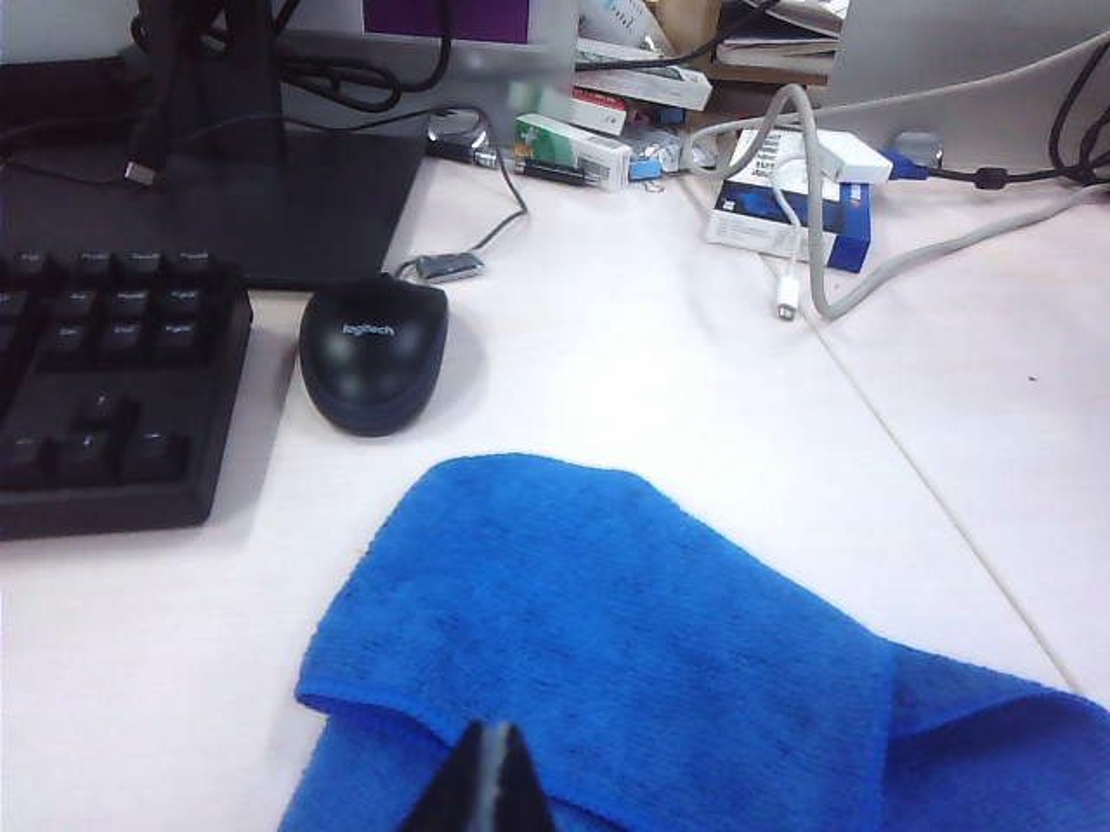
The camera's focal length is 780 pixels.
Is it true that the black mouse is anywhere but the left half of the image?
no
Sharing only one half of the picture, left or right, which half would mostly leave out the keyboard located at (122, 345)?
right
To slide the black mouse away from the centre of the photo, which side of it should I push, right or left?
right
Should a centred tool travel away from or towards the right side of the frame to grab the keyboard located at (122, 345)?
away from
